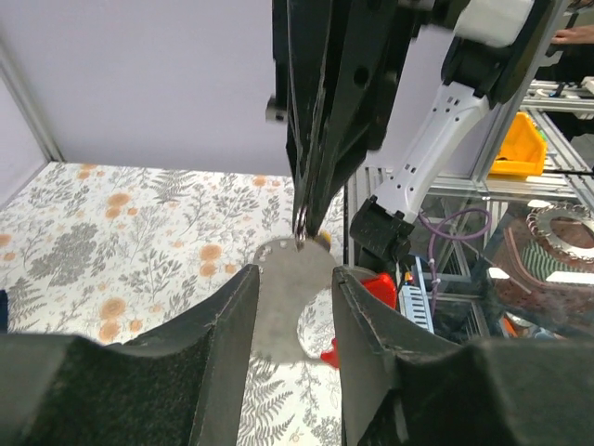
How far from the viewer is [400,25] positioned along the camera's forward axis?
0.615ft

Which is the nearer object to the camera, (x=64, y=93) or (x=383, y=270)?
(x=383, y=270)

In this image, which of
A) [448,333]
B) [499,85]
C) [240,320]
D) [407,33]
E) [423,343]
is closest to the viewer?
[423,343]

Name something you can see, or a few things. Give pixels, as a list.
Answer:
- metal plate [286,290]

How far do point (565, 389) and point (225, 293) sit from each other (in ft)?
0.297

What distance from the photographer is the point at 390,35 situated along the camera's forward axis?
0.193 metres

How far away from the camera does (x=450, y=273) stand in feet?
2.086

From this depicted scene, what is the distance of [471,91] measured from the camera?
465mm

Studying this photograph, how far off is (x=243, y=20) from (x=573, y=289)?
75.3 cm

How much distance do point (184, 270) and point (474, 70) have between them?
1.762ft

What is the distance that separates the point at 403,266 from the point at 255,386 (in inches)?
12.84

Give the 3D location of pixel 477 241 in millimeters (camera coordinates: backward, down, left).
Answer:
(-695, 26, -345)

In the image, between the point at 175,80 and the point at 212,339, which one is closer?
the point at 212,339

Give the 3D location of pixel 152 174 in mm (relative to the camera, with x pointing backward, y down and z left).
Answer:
(-830, -124, 338)

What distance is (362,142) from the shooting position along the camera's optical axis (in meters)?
0.220

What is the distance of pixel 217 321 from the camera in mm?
88

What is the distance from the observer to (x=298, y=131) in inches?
7.00

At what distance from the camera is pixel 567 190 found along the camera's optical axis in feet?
2.699
